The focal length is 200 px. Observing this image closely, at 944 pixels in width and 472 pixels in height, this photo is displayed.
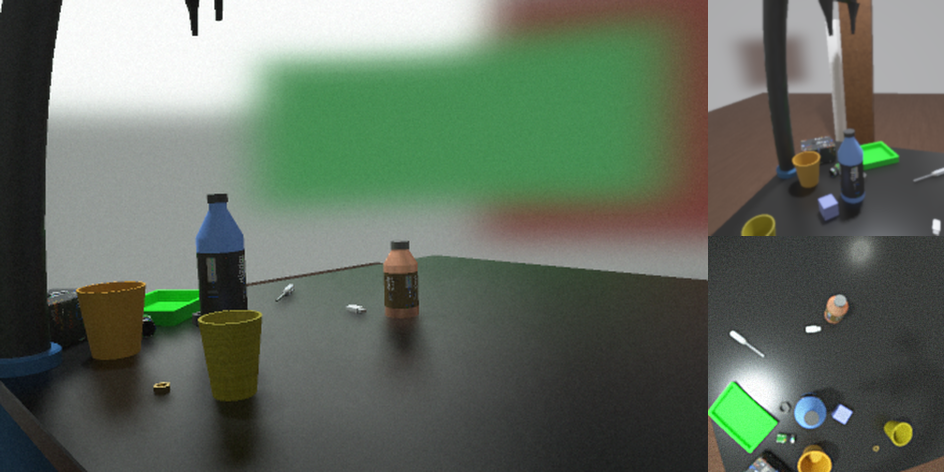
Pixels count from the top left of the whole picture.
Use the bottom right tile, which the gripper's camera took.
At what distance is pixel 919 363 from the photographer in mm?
623

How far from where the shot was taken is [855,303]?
2.041 feet

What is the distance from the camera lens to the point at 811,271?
62.1 centimetres

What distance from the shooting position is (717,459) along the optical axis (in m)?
1.212

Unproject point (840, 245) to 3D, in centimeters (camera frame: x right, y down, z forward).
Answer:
(6.1, -39.3, 64.6)

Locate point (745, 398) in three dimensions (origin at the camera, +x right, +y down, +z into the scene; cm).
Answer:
(-23.0, 12.5, 52.9)

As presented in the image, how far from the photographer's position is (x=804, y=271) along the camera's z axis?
619mm

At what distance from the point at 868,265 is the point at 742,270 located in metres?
0.426

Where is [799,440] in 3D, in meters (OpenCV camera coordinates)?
(-0.076, 0.258, 0.553)

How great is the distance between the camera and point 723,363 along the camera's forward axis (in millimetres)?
557

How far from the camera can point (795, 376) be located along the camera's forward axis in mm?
575

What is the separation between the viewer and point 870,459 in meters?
0.568

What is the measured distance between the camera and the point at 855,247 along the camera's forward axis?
2.137 feet

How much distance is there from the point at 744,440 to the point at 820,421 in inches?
11.48
